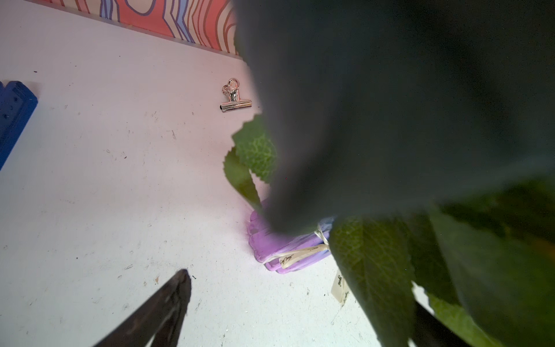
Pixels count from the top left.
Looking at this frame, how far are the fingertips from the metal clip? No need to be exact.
36 cm
